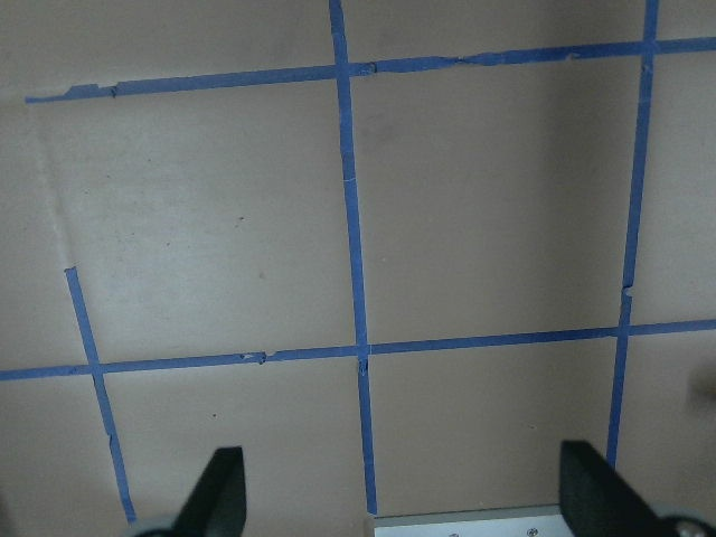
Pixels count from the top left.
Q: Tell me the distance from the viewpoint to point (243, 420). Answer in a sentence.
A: The camera sees point (243, 420) at a depth of 0.493 meters.
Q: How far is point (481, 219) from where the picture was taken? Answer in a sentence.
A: The distance from the camera to point (481, 219) is 0.437 meters.
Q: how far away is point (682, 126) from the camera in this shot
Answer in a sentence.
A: The z-distance from the camera to point (682, 126) is 0.416 meters.
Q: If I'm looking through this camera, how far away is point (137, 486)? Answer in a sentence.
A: The depth of point (137, 486) is 0.514 meters.
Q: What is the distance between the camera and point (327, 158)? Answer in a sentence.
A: The distance from the camera to point (327, 158) is 0.420 meters.
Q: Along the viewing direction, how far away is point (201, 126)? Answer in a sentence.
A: The distance between the camera and point (201, 126) comes out to 0.410 meters.
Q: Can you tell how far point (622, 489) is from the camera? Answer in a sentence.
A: From the look of it, point (622, 489) is 0.117 meters from the camera.
